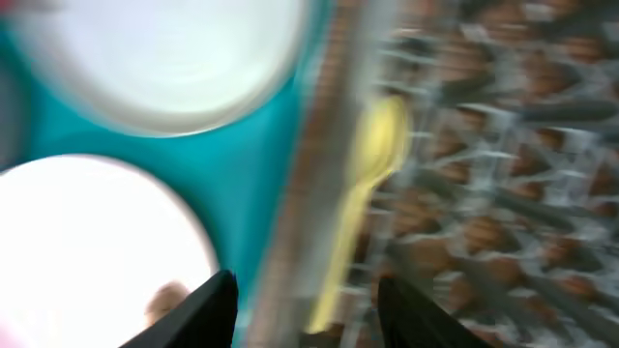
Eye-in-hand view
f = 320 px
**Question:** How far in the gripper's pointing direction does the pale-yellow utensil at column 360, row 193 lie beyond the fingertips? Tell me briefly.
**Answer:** 93 millimeters forward.

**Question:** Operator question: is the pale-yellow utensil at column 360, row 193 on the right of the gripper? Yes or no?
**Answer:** yes

